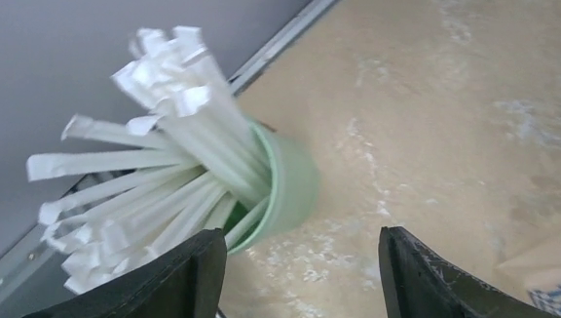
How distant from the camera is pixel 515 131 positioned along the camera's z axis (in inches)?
15.11

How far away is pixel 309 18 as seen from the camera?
1.512 feet

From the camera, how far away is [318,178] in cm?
42.8

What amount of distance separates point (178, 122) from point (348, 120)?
0.222 metres

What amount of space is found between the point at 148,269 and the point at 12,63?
0.271 meters

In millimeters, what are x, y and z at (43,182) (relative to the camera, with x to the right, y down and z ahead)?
(-239, 25, 450)

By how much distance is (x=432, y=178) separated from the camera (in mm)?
401

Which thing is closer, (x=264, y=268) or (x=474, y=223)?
(x=474, y=223)

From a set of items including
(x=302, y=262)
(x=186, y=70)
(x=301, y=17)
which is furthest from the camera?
(x=301, y=17)

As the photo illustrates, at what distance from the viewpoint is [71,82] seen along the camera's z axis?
36.0cm

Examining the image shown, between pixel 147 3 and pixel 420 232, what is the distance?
31.5 cm

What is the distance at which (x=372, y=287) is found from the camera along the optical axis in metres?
0.408

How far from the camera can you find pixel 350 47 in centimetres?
43.3

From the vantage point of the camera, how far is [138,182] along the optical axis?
29.0cm

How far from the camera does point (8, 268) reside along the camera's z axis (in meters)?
0.502

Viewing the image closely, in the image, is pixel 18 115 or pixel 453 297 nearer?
pixel 453 297

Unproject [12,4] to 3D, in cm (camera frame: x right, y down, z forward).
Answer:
(-16.3, -9.4, 27.4)

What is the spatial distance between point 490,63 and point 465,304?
384mm

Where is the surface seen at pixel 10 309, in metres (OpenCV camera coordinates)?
(-0.304, 0.171, 0.502)

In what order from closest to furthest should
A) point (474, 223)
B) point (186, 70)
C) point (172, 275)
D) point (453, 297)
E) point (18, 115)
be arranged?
point (453, 297), point (172, 275), point (186, 70), point (18, 115), point (474, 223)

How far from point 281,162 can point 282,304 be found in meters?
0.199

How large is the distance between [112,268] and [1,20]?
174 millimetres

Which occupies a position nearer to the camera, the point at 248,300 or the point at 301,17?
the point at 248,300
